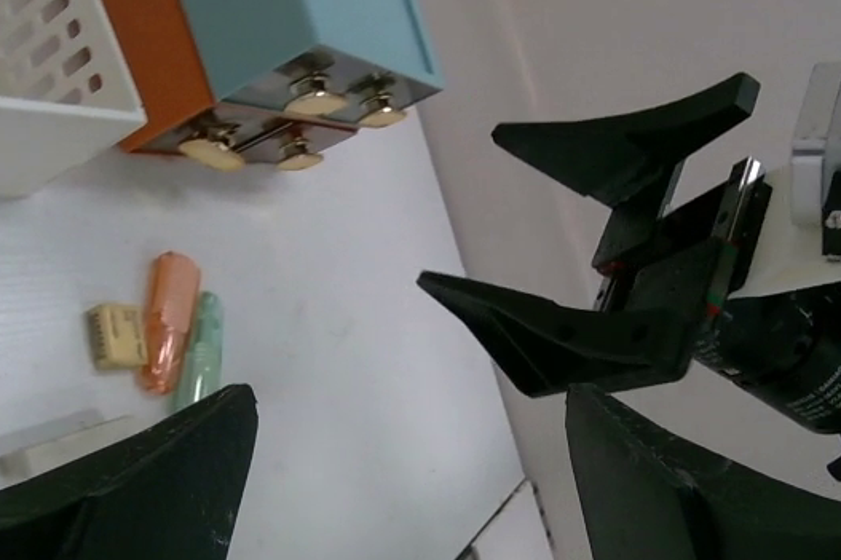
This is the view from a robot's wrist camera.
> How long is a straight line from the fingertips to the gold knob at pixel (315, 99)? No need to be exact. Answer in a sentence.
The distance from the fingertips to the gold knob at pixel (315, 99) is 0.24 m.
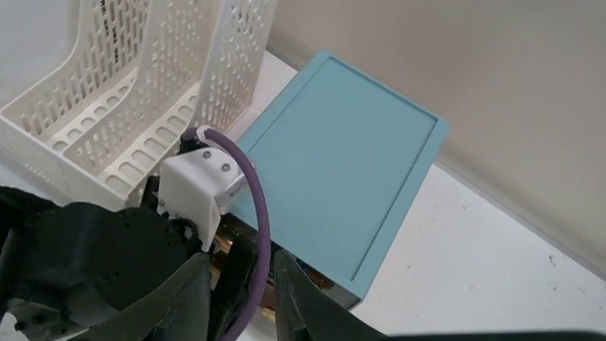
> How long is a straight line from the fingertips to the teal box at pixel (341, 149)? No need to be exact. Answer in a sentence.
The distance from the fingertips to the teal box at pixel (341, 149) is 0.28 m.
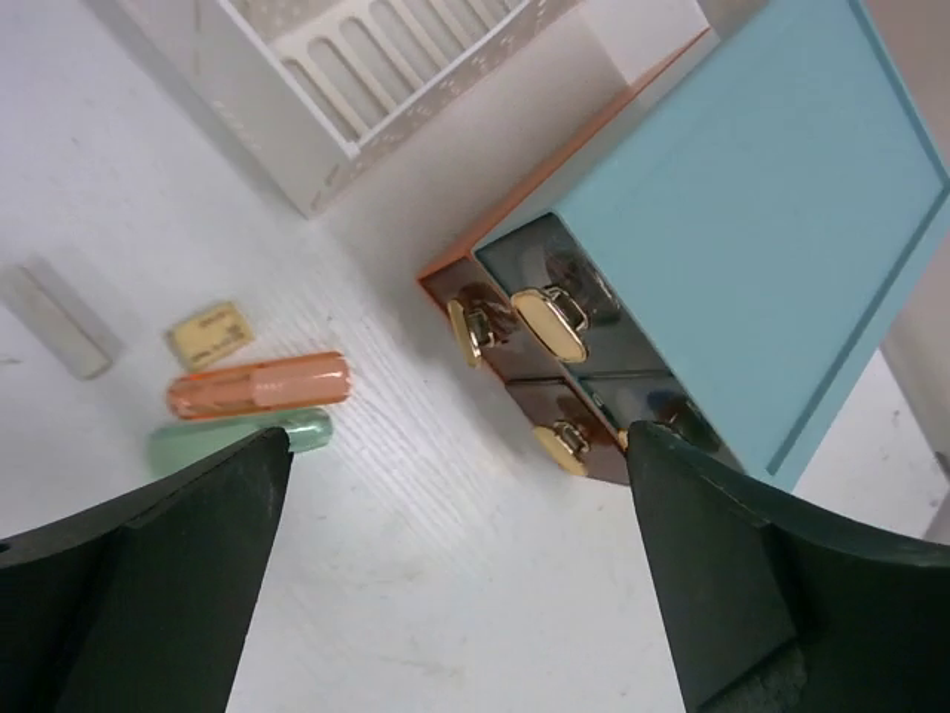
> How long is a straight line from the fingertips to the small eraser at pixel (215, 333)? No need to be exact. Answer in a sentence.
The distance from the fingertips to the small eraser at pixel (215, 333) is 0.18 m.
